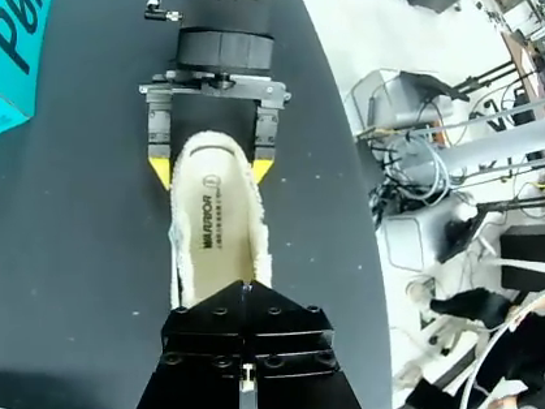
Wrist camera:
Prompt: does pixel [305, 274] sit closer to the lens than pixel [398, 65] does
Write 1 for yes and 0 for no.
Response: 1

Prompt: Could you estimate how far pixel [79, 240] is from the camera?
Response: I'd estimate 238 millimetres.

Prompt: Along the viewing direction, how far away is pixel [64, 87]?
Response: Its depth is about 233 millimetres.

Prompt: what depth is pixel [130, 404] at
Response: Close to 238 millimetres.

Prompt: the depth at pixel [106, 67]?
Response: It's roughly 251 millimetres from the lens.

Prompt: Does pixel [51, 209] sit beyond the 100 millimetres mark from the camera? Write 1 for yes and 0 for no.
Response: 1

